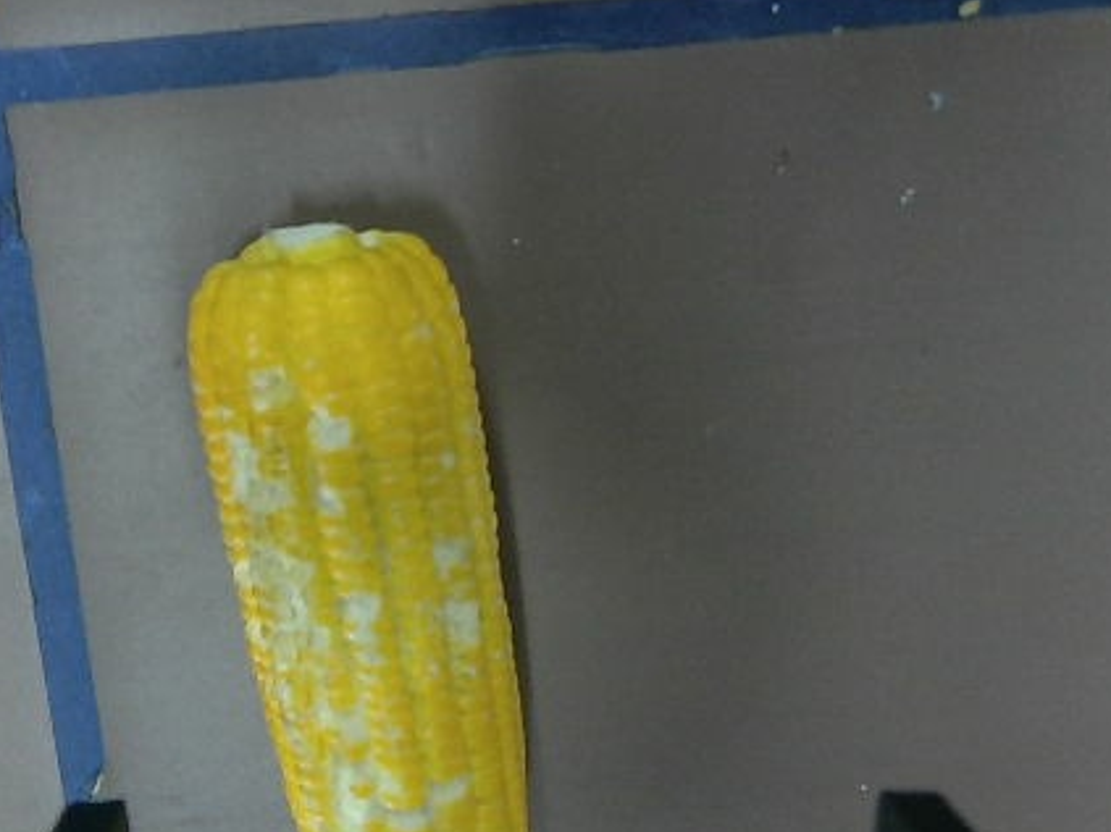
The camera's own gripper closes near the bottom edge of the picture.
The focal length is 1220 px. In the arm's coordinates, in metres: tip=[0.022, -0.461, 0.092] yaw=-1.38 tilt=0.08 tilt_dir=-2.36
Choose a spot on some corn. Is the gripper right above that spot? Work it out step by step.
Corn: at (334, 397)
Where the gripper would land: (461, 683)
Error right in the image ≈ -0.020 m
Error up in the image ≈ 0.050 m
Image right, in the arm's axes = (cos(yaw), sin(yaw)) = (cos(-1.38), sin(-1.38)) = (0.190, -0.982)
Image up, in the arm's axes = (-sin(yaw), cos(yaw)) = (0.982, 0.190)
Move = error right × image right + error up × image up = -0.020 × (0.190, -0.982) + 0.050 × (0.982, 0.190) = (0.045, 0.029) m
New position = tip + move = (0.022, -0.461) + (0.045, 0.029) = (0.067, -0.432) m
Length of the move = √(0.045² + 0.029²) = 0.054 m
Lined up (within 0.02 m)? 0.054 ≥ 0.02, so no
